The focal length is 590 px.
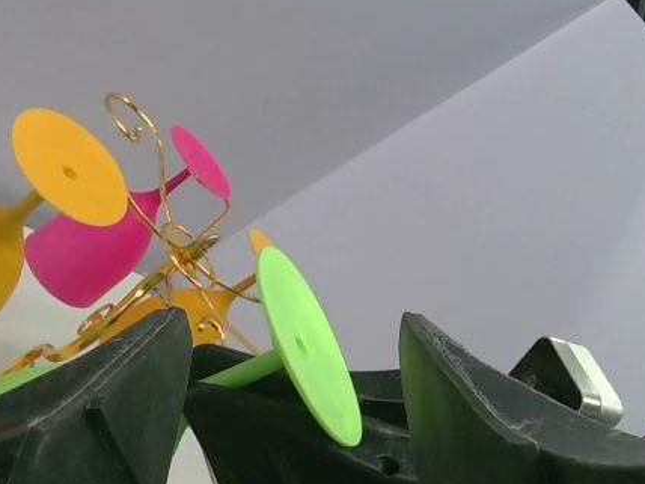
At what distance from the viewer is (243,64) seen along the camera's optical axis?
78.1 centimetres

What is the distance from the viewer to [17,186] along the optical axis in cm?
80.8

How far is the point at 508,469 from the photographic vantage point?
0.211 feet

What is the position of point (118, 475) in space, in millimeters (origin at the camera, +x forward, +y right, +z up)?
(96, -34, -39)

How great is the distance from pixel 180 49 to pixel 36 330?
1.277 feet

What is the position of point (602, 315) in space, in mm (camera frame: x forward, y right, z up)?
(854, 404, -107)

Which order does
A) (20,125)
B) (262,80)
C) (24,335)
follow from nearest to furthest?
(20,125)
(24,335)
(262,80)

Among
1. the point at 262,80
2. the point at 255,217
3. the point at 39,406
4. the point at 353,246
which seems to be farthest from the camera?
the point at 255,217

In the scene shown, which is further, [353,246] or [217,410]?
[353,246]

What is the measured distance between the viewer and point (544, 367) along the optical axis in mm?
253

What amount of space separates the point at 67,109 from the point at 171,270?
43.0cm

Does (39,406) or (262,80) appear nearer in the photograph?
(39,406)

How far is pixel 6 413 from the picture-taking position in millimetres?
80

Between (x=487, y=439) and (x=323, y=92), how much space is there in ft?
2.773

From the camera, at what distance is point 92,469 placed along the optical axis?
3.32 inches

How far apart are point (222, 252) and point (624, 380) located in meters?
0.693

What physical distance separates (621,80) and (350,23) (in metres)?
0.449

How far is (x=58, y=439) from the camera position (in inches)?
2.88

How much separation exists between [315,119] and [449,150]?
0.769 feet

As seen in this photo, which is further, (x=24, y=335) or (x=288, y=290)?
(x=24, y=335)

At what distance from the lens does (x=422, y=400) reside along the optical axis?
0.112 m

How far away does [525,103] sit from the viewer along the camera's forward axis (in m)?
0.963

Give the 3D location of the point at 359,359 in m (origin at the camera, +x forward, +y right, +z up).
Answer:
(0.940, 0.058, -0.188)
